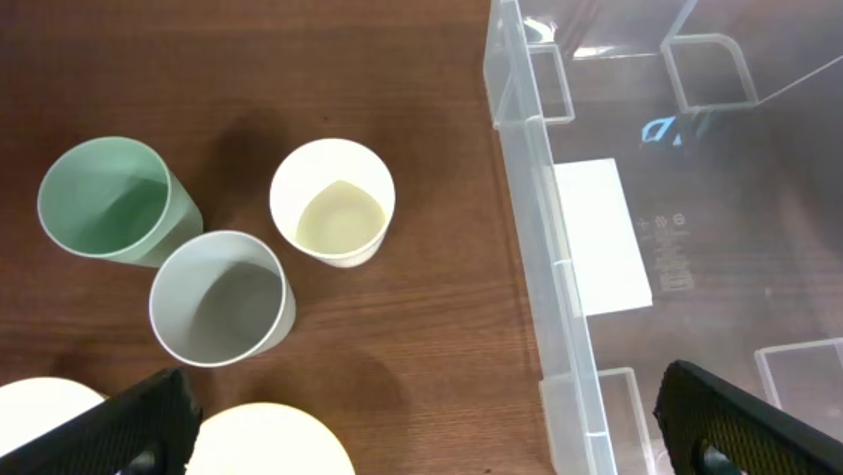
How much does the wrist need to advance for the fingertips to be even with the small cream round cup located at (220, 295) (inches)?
8.4 in in the pointing direction.
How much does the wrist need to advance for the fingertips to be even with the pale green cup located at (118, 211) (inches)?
9.6 in in the pointing direction.
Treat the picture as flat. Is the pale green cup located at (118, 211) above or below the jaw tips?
The pale green cup located at (118, 211) appears above the jaw tips in the picture.
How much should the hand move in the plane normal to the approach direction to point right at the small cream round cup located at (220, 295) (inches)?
Move 6.0 in to the left and 5.0 in down.
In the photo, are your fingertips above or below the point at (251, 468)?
The fingertips appear above the point at (251, 468) in the photo.
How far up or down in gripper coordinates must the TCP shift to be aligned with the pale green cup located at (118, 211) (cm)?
The TCP, moving up or down in the tool frame to center on the pale green cup located at (118, 211), needs to go 7.6 cm down.
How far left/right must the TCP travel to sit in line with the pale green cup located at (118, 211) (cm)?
Approximately 22.8 cm to the left.
